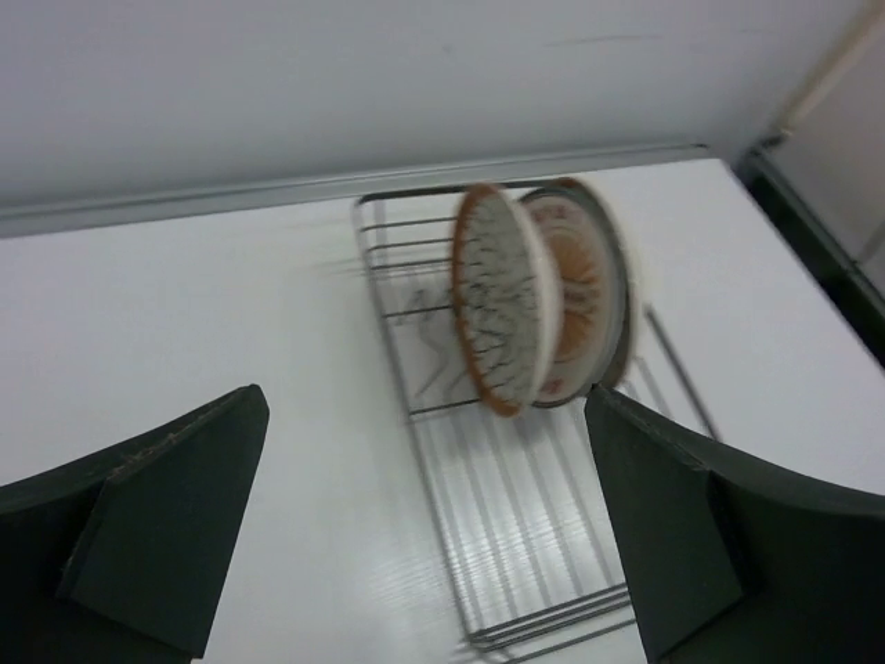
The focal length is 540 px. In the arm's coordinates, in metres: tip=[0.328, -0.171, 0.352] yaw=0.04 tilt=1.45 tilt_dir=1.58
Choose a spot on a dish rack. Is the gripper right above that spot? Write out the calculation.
Dish rack: at (512, 484)
Going straight down, the gripper lands at: (362, 586)
Error right in the image ≈ 0.130 m
Error up in the image ≈ 0.087 m
Image right, in the arm's axes = (cos(yaw), sin(yaw)) = (cos(0.04), sin(0.04)) = (0.999, 0.040)
Image up, in the arm's axes = (-sin(yaw), cos(yaw)) = (-0.040, 0.999)
Move = error right × image right + error up × image up = 0.130 × (0.999, 0.040) + 0.087 × (-0.040, 0.999) = (0.126, 0.092) m
Goal = tip + move = (0.328, -0.171) + (0.126, 0.092) = (0.454, -0.079) m
Distance to move = √(0.126² + 0.092²) = 0.156 m
Lined up (within 0.02 m)? 0.156 ≥ 0.02, so no
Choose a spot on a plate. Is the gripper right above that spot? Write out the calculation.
Plate: at (505, 275)
Going straight down, the gripper lands at: (362, 586)
Error right in the image ≈ 0.099 m
Error up in the image ≈ 0.228 m
Image right, in the arm's axes = (cos(yaw), sin(yaw)) = (cos(0.04), sin(0.04)) = (0.999, 0.040)
Image up, in the arm's axes = (-sin(yaw), cos(yaw)) = (-0.040, 0.999)
Move = error right × image right + error up × image up = 0.099 × (0.999, 0.040) + 0.228 × (-0.040, 0.999) = (0.090, 0.232) m
Goal = tip + move = (0.328, -0.171) + (0.090, 0.232) = (0.418, 0.061) m
Distance to move = √(0.090² + 0.232²) = 0.249 m
Lined up (within 0.02 m)? 0.249 ≥ 0.02, so no
